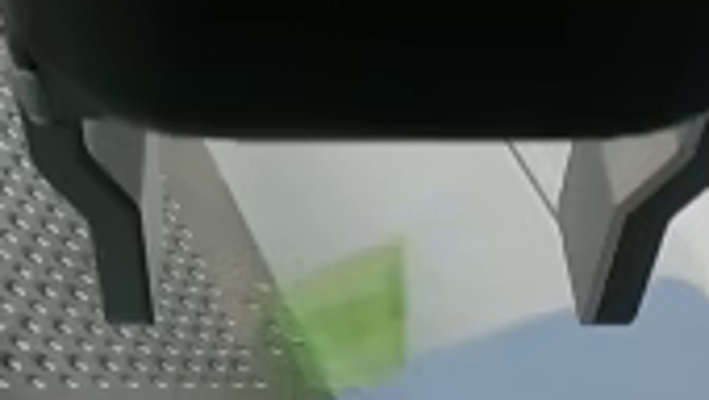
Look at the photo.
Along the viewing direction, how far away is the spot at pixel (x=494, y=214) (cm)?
approx. 117.9 centimeters
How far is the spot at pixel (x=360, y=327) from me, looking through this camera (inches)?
approx. 29.3 inches
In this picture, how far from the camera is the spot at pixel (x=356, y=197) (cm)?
approx. 127.1 centimeters
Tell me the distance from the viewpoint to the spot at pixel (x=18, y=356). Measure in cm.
approx. 54.3 centimeters
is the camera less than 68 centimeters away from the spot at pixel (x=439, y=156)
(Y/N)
N
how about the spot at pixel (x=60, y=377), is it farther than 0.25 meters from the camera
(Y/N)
Y
